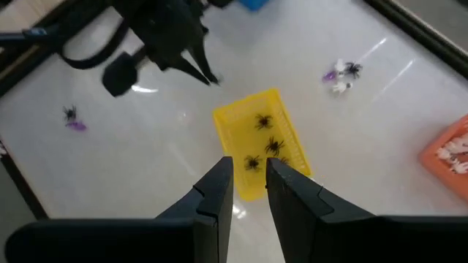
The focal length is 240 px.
### Along the approach vector, what's the offset from the TCP to the yellow basket @ (260, 142) (cm)?
28.9

### Exercise: find the lateral displacement from the fingertips to the yellow basket @ (260, 142). (Unit: cm) Positive means right.
+3.9

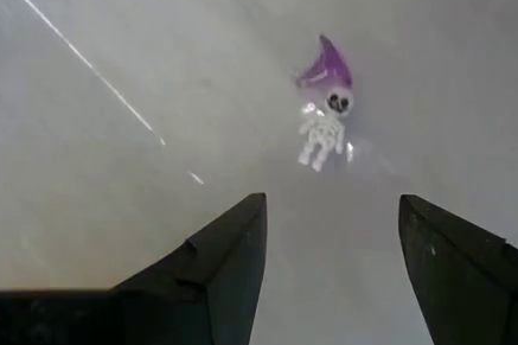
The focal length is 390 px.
### Along the approach vector, what's the offset from the TCP to the white skeleton @ (321, 135) (cm)?
5.1

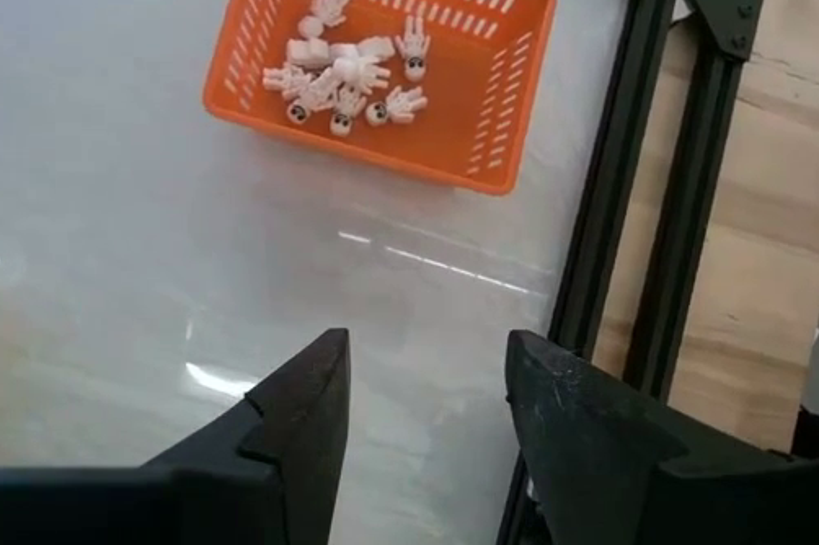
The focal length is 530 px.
### Along the approach vector, what's the offset from the TCP to the orange basket @ (380, 77) (cm)?
21.6

